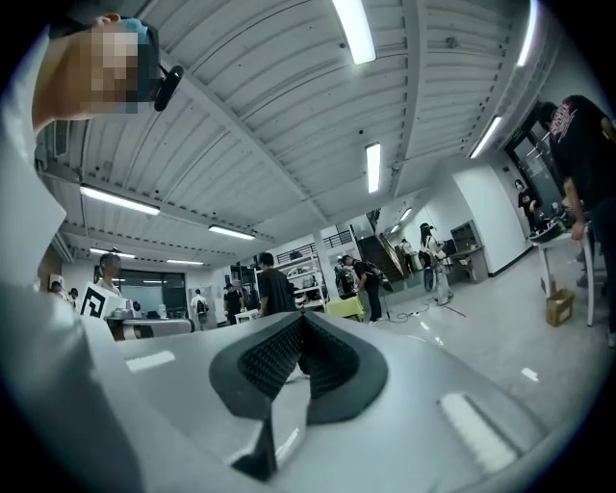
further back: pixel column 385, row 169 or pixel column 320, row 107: Pixel column 385, row 169.
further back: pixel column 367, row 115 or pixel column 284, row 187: Pixel column 284, row 187.
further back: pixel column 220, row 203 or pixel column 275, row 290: Pixel column 220, row 203.
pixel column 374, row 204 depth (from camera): 4.1 metres.
